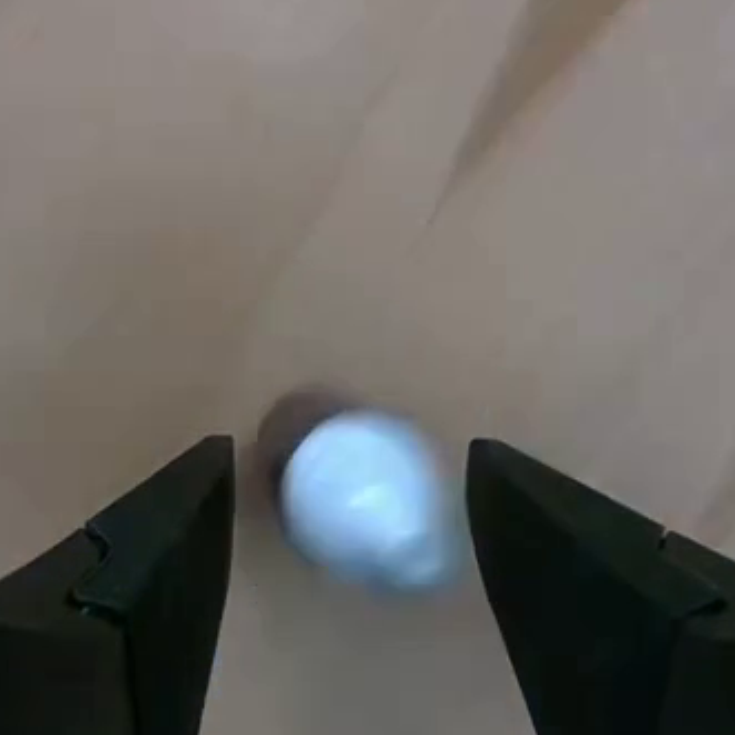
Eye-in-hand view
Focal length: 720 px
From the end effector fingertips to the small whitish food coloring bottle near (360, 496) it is 0.6 centimetres.
